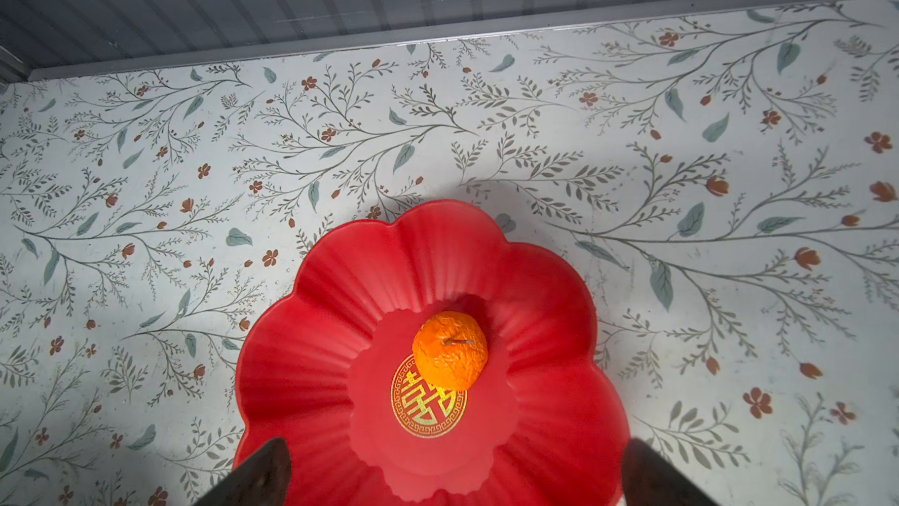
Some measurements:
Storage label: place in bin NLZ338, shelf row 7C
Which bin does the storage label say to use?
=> The label says to use bin NLZ338.
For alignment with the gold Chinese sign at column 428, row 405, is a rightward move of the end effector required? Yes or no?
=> no
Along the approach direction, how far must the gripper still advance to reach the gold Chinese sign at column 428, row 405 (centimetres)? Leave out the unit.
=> 11.9
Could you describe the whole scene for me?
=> A red dish with scalloped, petal-like edges rests on a pale surface covered in a pattern of leafy vines and small reddish flowers. Inside it is a wrinkled, shiny orange ball, partly covering a round gold emblem. A grey ridged surface runs along the top, and two dark, blurry shapes poke in near the bottom.
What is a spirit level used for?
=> A spirit level is used to check whether a surface is perfectly horizontal or vertical.
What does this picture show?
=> It shows a small orange foil-like ball sitting in a red, flower-shaped dish on a surface with a floral pattern.
